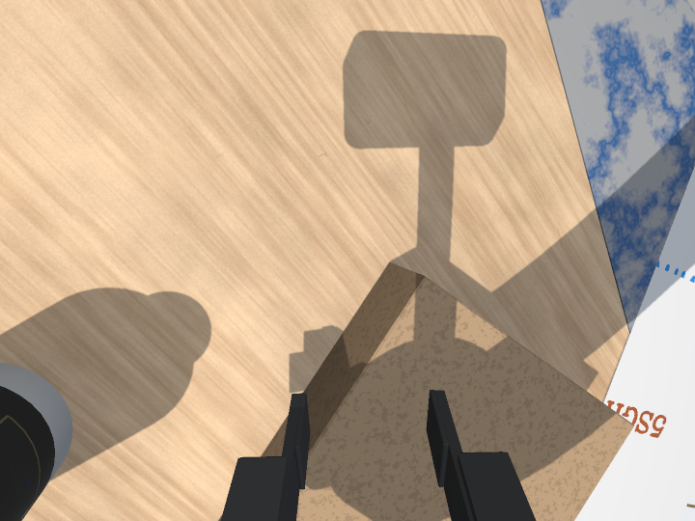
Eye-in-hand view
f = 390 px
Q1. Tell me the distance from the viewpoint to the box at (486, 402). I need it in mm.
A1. I'd say 153 millimetres.

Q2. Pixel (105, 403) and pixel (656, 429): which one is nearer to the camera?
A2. Pixel (105, 403), I think.

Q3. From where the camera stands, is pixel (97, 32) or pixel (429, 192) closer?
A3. Pixel (97, 32) is nearer the lens.

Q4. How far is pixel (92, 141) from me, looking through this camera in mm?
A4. Looks like 141 millimetres.

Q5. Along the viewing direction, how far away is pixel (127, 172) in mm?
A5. Around 146 millimetres.

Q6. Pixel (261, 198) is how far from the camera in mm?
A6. 159 millimetres or so.

